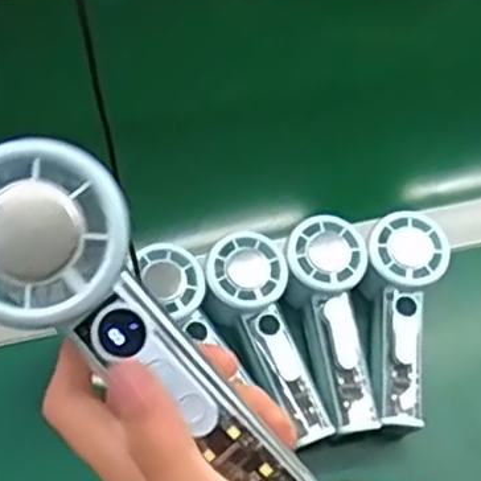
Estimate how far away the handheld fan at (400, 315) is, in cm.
58.8
